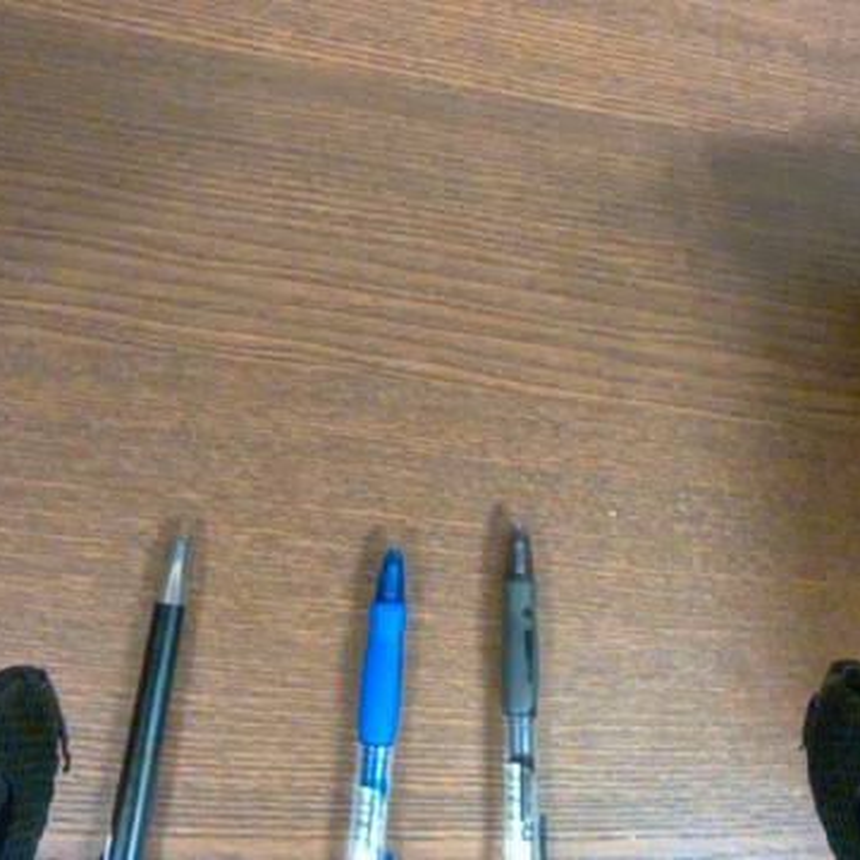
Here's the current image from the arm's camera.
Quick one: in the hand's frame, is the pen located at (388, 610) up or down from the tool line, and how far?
7.8 centimeters down

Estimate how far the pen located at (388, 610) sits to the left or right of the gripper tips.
1.7 centimeters to the left

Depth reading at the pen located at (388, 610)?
23.2 centimeters

